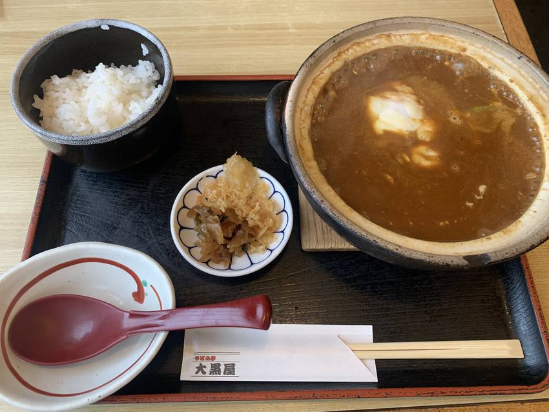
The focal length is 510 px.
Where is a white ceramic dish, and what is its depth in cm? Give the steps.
Position in the image: (246, 259)
Edge pixels: (170, 222), (290, 231)
Size in the image = √((290 - 170)² + (231 - 222)²) = 120 px
Actual size ≈ 9.1 cm
Depth = focal length · actual size / size in the image = 510 · 9.1 / 120 = 38.7 cm
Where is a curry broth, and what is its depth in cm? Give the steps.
Position in the image: (426, 143)
Edge pixels: (316, 101), (538, 188)
Size in the image = √((538 - 316)² + (188 - 101)²) = 238 px
Actual size ≈ 17.2 cm
Depth = focal length · actual size / size in the image = 510 · 17.2 / 238 = 36.9 cm
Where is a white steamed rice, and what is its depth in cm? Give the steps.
Position in the image: (97, 97)
Edge pixels: (40, 113), (159, 84)
Size in the image = √((159 - 40)² + (113 - 84)²) = 122 px
Actual size ≈ 9.9 cm
Depth = focal length · actual size / size in the image = 510 · 9.9 / 122 = 41.4 cm
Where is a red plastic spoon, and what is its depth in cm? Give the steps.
Position in the image: (112, 325)
Edge pixels: (8, 335), (271, 310)
Size in the image = √((271 - 8)² + (335 - 310)²) = 264 px
Actual size ≈ 17.5 cm
Depth = focal length · actual size / size in the image = 510 · 17.5 / 264 = 33.8 cm
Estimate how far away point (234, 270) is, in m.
0.371
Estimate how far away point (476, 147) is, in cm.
36.8
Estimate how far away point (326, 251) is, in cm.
38.5
